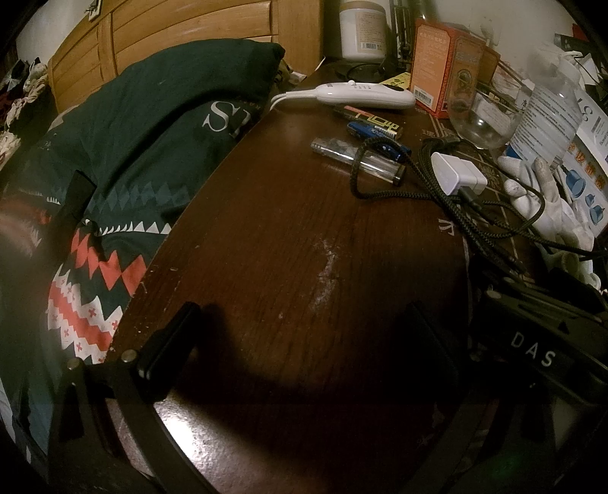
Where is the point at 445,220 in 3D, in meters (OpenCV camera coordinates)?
(0.153, -0.027, 0.214)

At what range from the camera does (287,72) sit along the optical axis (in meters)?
0.55

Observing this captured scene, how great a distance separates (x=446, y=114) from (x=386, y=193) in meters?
0.29

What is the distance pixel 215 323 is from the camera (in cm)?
15.7

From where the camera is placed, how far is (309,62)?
0.58 m

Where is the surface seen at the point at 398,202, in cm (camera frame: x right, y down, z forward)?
(10.2, -4.5, 22.8)

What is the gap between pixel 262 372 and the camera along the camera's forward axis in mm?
137

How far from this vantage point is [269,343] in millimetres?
149

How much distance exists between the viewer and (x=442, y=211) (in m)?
0.22

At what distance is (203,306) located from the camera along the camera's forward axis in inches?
6.48

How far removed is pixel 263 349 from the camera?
14.6 centimetres

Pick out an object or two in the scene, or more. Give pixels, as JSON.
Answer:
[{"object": "dark wooden table", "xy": [274, 227]}, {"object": "wooden headboard", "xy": [182, 38]}, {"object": "white handset", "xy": [361, 93]}, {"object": "dark green cloth", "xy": [133, 151]}]
